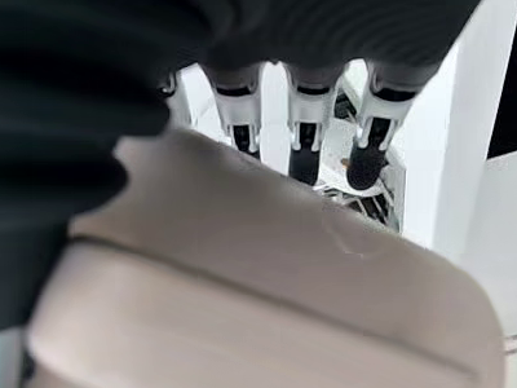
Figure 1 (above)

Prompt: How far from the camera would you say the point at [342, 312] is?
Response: 0.086 m

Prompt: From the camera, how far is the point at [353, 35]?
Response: 0.080 m

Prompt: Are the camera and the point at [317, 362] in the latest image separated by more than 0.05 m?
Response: yes

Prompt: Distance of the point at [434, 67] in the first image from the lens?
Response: 0.111 m

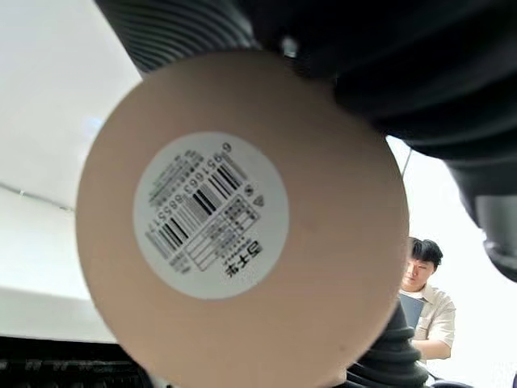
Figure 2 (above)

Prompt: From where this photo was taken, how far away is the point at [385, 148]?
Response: 0.064 m

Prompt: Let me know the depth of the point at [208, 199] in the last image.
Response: 0.069 m

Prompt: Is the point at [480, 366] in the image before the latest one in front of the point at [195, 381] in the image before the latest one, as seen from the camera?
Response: no

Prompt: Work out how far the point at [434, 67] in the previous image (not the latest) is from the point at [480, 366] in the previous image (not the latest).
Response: 0.077 m

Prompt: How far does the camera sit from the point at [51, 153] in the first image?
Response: 0.055 m

